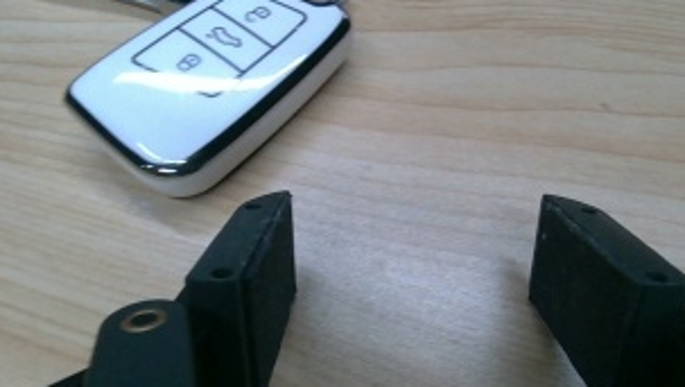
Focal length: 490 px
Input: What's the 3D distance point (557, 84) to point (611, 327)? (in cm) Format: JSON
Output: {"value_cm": 8.9}
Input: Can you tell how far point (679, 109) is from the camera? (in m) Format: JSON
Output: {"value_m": 0.130}
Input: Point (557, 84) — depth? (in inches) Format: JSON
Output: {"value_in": 5.4}
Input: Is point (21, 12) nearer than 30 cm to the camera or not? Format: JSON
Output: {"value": true}
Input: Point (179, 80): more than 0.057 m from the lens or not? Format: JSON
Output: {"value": true}
